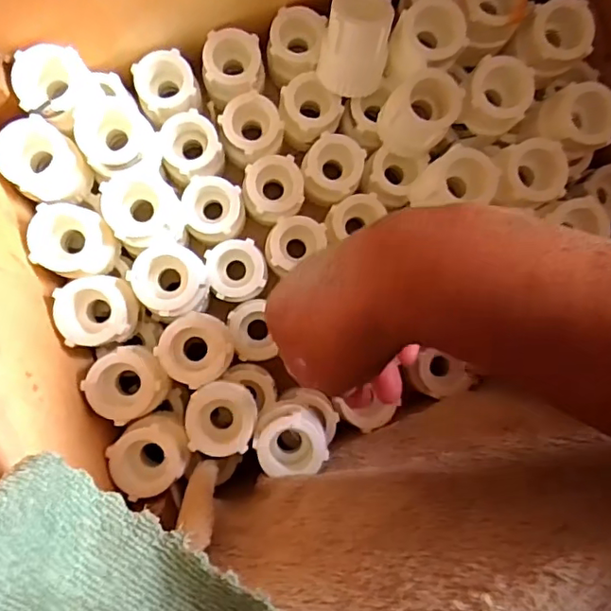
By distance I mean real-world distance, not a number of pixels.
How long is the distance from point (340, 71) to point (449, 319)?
22.0 centimetres

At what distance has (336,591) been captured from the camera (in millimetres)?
177

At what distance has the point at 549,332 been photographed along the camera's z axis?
15.9 cm

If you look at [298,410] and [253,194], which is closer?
[298,410]

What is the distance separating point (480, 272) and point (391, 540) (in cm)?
9.3

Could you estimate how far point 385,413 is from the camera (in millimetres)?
363

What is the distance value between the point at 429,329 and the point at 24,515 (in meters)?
0.131

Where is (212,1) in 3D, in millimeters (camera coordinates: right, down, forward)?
(-54, -176, 332)

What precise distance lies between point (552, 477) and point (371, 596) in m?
0.077

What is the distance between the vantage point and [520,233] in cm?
17.2

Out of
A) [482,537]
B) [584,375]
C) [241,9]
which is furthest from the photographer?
[241,9]

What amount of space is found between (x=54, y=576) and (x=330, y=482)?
0.392 feet

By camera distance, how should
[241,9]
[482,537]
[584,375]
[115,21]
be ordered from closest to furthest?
[584,375]
[482,537]
[115,21]
[241,9]

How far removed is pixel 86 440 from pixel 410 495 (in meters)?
0.166

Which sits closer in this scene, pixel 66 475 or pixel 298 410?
pixel 66 475

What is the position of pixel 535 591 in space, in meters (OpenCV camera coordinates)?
(0.060, 0.074, 0.148)

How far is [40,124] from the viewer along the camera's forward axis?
30.6 cm

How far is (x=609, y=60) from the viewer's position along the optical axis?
0.366 m

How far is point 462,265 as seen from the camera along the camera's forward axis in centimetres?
17.2

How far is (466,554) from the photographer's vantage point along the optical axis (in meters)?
0.171

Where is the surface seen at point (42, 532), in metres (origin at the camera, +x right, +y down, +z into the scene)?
(-0.078, 0.067, 0.170)

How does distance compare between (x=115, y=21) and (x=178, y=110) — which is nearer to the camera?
(x=115, y=21)

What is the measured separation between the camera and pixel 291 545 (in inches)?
8.75
